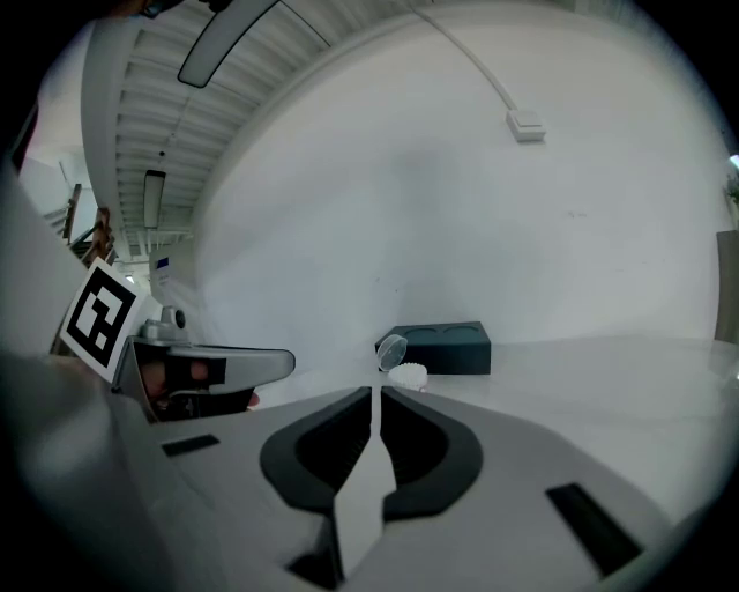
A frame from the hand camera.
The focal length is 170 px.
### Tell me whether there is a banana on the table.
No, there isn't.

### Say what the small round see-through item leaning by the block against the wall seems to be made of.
It seems to be made of clear plastic.

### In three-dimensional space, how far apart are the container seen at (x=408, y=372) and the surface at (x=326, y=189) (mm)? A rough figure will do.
642 mm

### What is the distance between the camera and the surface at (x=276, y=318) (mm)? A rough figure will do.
785 mm

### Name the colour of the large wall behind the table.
The wall is white.

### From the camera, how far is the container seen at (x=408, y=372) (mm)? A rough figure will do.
229 mm

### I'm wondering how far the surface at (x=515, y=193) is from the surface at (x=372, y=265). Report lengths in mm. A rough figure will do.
442 mm

